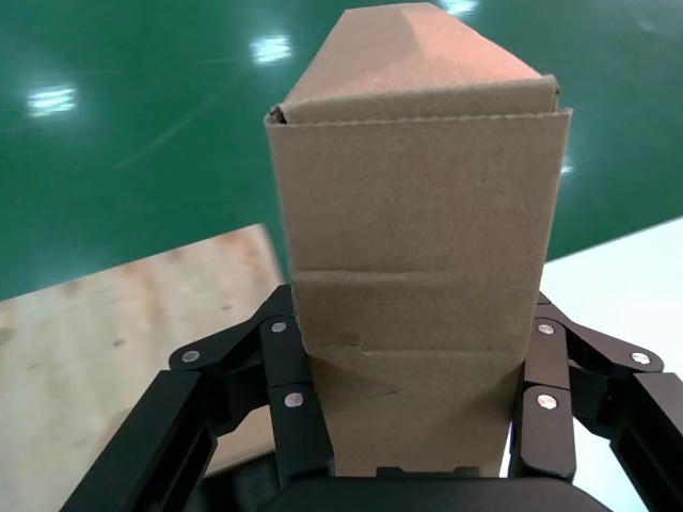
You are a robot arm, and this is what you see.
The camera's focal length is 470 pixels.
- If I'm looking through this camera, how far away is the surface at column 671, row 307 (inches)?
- 21.6 inches.
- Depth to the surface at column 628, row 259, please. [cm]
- 56.5 centimeters.
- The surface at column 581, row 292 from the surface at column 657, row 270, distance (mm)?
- 109 millimeters.
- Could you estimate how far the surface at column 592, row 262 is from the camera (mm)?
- 565 millimeters.
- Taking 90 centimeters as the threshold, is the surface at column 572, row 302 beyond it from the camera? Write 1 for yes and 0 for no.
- 0
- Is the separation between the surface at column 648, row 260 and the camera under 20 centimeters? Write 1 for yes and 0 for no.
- 0
